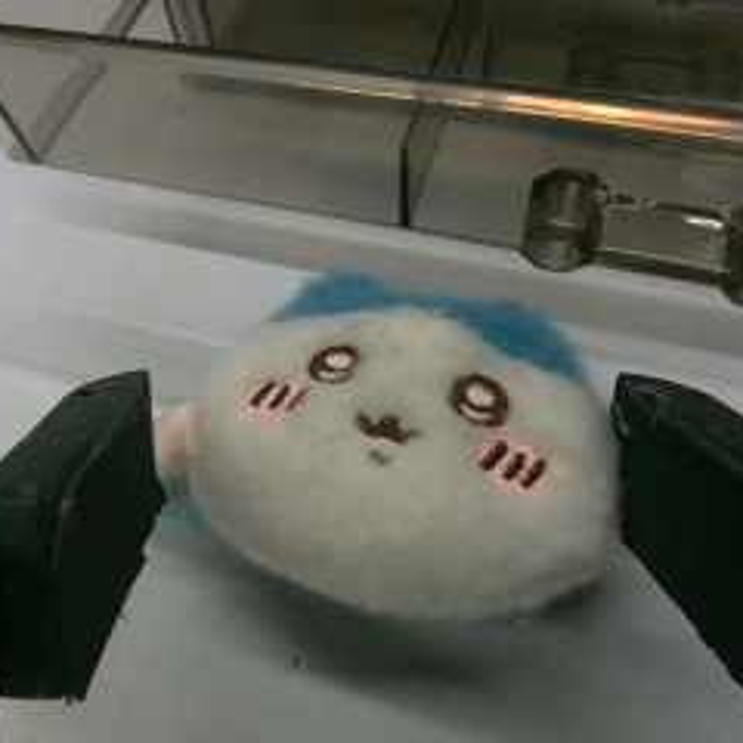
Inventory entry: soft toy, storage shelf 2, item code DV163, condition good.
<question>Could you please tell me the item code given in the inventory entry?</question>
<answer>The item code is DV163.</answer>
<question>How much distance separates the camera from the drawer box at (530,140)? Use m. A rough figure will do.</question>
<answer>It's roughly 0.09 meters from the lens.</answer>
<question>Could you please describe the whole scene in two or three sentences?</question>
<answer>A fluffy white and blue plush toy with an embroidered face sits on a pale surface between two dark gripper jaws. Behind it is a transparent, smoky-tinted plastic container with a divider and a faceted handle-like piece in front.</answer>
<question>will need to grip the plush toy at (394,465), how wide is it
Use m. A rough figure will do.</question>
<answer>My estimate is 0.05 meters.</answer>
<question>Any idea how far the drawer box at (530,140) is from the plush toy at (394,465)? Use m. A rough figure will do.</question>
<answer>I'd say 0.05 meters.</answer>
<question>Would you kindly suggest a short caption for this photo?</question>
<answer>Plush face between dark gripper jaws</answer>
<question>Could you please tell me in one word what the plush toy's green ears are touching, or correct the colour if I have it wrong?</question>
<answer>Blue</answer>
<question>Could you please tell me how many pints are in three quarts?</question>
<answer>Six pints</answer>
